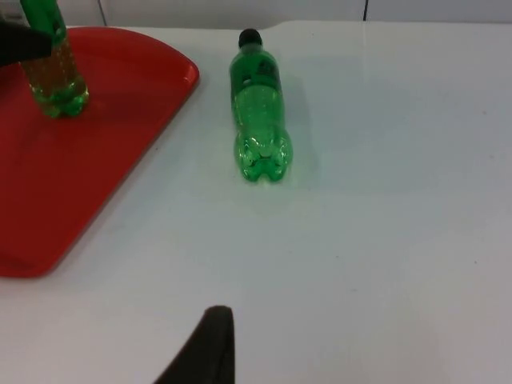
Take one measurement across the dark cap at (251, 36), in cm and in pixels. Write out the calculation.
Physical size ≈ 2.6 cm
Edge pixels: (239, 38), (260, 36)
Size in pixels = √((260 - 239)² + (38 - 36)²) = 21 px
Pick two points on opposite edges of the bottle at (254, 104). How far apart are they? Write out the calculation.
Physical size ≈ 5.6 cm
Edge pixels: (232, 106), (283, 103)
Size in pixels = √((283 - 232)² + (106 - 103)²) = 51 px
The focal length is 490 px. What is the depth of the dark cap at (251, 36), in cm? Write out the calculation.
Depth = focal length · physical size / size in pixels = 490 · 2.6 / 21 = 60.7 cm
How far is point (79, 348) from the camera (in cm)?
40.3
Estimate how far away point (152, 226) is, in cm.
48.1
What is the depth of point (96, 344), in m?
0.41
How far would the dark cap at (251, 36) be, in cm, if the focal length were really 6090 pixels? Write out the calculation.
Depth = focal length · physical size / size in pixels = 6090 · 2.6 / 21 = 754.0 cm
